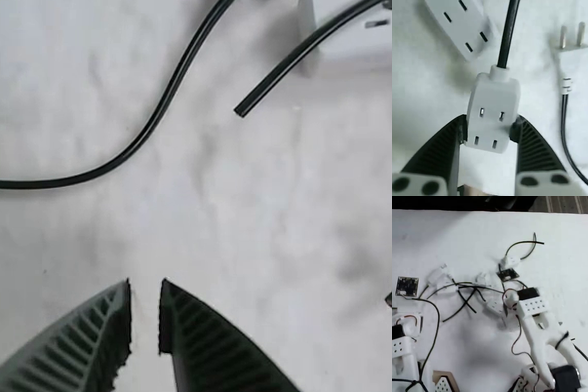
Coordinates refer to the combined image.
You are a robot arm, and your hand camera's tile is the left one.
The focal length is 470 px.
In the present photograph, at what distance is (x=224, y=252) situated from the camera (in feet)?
0.500

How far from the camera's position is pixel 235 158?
153 mm

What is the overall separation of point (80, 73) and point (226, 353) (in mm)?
106

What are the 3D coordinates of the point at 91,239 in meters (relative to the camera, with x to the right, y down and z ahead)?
(-0.035, 0.015, 0.155)

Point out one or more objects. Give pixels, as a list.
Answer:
- thin black cable (138,139)

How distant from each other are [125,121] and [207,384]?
0.094 metres

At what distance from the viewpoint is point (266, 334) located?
151mm

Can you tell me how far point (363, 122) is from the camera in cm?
15.2

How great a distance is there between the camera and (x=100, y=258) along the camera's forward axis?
0.154 m

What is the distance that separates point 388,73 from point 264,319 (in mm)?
86

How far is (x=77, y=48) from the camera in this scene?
158 millimetres

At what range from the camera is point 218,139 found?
154 millimetres

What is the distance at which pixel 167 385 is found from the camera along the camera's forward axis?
0.152 m

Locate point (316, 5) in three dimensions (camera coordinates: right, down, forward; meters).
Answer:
(0.033, -0.053, 0.136)

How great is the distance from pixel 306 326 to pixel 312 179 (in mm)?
46
